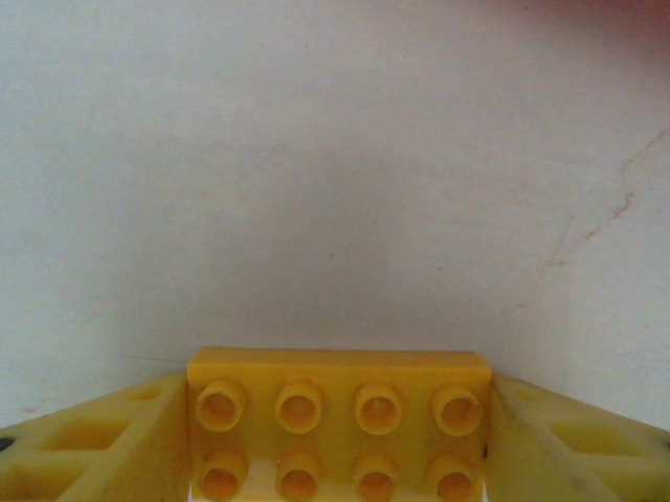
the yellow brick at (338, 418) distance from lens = 9 centimeters
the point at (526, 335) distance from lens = 9 centimeters
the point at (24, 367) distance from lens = 9 centimeters
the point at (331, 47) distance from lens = 9 centimeters
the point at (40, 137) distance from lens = 9 centimeters
